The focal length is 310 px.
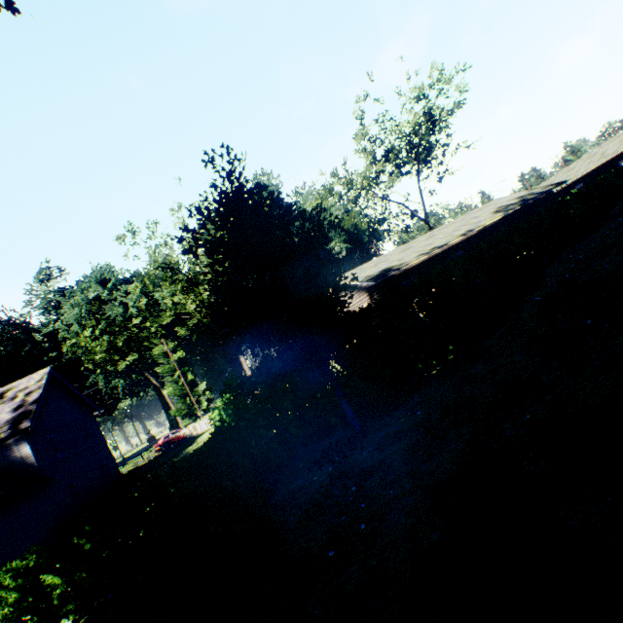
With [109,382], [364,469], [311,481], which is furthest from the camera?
[109,382]

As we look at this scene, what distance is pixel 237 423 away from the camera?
10875 mm

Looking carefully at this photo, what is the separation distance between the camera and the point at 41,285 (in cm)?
5647

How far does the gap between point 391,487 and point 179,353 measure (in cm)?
5459

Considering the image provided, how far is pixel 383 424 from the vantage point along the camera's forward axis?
347 inches

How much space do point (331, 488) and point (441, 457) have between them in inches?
101

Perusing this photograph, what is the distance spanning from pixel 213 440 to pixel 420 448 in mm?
6581

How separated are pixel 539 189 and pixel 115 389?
227 ft

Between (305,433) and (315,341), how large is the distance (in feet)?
10.4

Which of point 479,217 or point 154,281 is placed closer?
point 479,217

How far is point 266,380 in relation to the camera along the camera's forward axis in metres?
9.69

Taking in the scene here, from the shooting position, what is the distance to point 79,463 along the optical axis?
23.4 metres

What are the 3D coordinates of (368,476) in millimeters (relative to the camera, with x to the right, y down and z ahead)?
(1190, 3449, 6512)

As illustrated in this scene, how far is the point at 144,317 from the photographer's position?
60781 mm

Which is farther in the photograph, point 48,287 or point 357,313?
point 48,287

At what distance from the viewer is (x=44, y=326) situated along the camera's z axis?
185 feet

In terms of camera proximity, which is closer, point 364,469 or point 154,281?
point 364,469

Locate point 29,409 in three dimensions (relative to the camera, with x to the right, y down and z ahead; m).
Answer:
(-18.97, 6.59, 20.97)

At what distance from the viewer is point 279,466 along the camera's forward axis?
9.41 meters

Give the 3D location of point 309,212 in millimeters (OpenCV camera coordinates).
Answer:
(-562, -22837, 72000)

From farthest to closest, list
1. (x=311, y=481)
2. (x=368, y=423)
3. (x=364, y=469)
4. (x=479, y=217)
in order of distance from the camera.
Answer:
(x=479, y=217)
(x=368, y=423)
(x=311, y=481)
(x=364, y=469)

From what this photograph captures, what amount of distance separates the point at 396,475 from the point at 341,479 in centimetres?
156

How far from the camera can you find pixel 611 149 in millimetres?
38312
